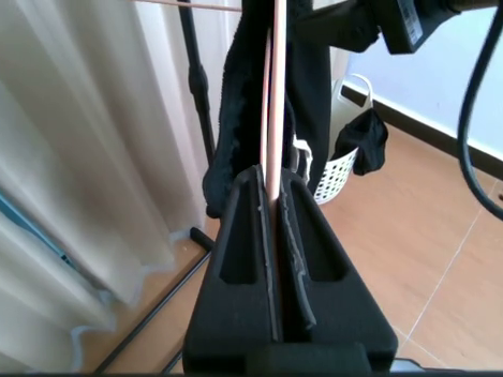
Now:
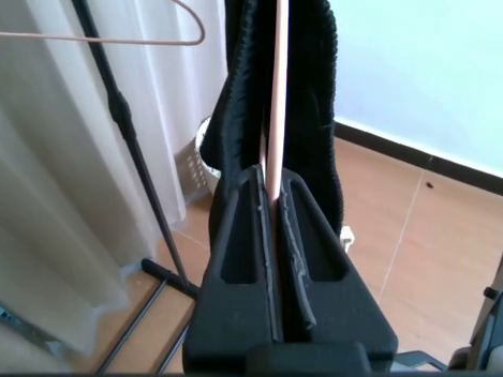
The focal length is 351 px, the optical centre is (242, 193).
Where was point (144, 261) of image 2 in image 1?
[192, 230]
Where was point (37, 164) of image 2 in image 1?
[111, 125]
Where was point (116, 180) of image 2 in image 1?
[180, 149]
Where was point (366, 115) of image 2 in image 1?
[442, 112]
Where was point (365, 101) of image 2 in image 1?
[444, 97]
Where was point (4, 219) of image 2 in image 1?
[77, 172]
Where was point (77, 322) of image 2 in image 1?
[126, 277]
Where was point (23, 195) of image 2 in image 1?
[96, 153]
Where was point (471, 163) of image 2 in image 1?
out of view
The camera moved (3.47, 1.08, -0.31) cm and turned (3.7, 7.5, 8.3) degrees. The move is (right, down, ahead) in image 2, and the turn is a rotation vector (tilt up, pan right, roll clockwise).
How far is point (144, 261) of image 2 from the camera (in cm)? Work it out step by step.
In image 1: (192, 230)
Lens distortion: small
With the camera's turn undone = (192, 230) rotated by (-3.7, -7.5, -8.3) degrees = (151, 265)
Disparity in x = 151 - 144 = 7 px, too small to triangulate
Depth: about 132.3 cm
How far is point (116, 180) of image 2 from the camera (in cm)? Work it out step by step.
In image 1: (180, 149)
Lens distortion: small
With the camera's turn undone = (180, 149) rotated by (-3.7, -7.5, -8.3) degrees = (128, 184)
Disparity in x = 128 - 116 = 12 px
Pixels from centre = 128 - 242 = -114 px
Depth = (focal length * move right - pixels from centre * move ahead) / disparity = (351 * 3.47 - (-114) * (-0.31)) / 12 = (1217.97 - 35.34) / 12 = 1182.63 / 12 = 98.6 cm
